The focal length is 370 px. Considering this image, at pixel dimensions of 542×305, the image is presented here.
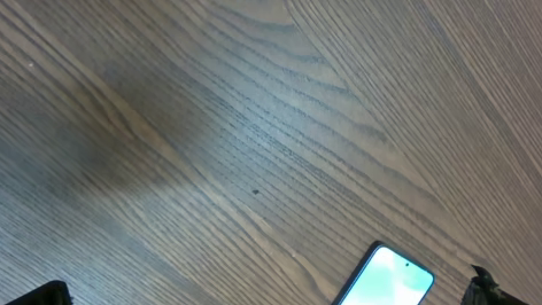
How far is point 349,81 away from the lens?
0.967 ft

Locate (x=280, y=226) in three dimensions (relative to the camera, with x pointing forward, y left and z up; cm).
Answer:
(29.9, -0.8, -6.0)

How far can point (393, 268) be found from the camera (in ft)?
1.080

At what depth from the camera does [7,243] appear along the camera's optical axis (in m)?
0.242

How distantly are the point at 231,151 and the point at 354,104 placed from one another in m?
0.104

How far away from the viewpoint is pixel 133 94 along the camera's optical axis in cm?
25.0

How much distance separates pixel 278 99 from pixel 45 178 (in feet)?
0.561

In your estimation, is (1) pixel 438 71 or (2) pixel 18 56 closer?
(2) pixel 18 56

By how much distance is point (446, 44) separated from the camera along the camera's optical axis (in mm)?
314

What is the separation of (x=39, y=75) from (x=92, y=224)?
105mm

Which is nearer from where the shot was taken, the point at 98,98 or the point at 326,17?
the point at 98,98

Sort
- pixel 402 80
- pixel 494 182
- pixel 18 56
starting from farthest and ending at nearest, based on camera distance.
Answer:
pixel 494 182 → pixel 402 80 → pixel 18 56

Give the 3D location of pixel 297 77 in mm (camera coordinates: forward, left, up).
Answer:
(282, -20, 56)

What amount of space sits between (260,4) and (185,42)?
0.194 feet

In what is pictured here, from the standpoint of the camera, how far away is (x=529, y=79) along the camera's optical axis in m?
0.346

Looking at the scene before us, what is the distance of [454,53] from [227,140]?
202mm

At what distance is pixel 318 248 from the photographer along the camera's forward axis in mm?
313

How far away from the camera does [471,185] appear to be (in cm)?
34.8

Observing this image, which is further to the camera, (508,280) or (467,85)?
(508,280)

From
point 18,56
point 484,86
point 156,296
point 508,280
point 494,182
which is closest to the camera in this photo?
point 18,56

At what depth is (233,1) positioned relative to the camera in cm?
25.9

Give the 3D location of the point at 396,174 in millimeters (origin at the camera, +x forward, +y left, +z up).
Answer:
(323, -107, -20)

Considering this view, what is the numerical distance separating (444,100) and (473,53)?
46 millimetres
